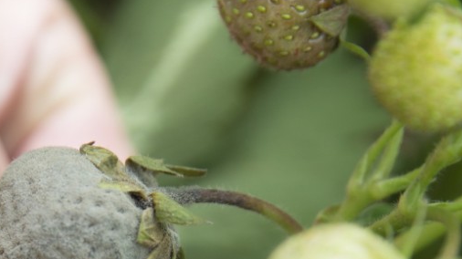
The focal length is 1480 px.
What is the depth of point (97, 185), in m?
0.180
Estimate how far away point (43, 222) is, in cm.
17.6
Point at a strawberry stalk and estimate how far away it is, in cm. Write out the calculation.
Location: (235, 201)
Edges: (165, 188), (302, 226)
Span in pixels = √((302 - 165)² + (226 - 188)²) = 142 px
Physical span ≈ 1.8 cm
Distance = focal length · physical span / span in pixels = 1480 · 1.8 / 142 = 18.8 cm
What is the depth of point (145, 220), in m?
0.181
